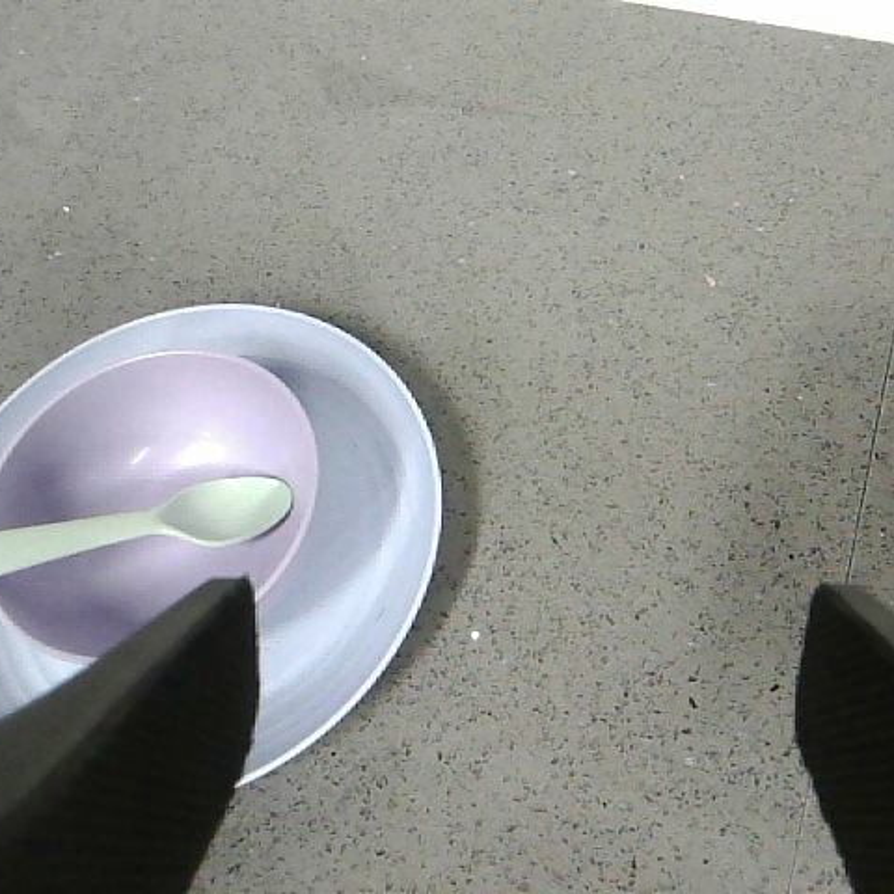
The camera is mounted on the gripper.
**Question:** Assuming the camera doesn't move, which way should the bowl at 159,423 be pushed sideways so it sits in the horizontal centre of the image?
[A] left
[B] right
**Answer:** [B]

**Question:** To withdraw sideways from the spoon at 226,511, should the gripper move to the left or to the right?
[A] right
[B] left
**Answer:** [A]

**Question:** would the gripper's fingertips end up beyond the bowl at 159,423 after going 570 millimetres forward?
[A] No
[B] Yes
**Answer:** [B]

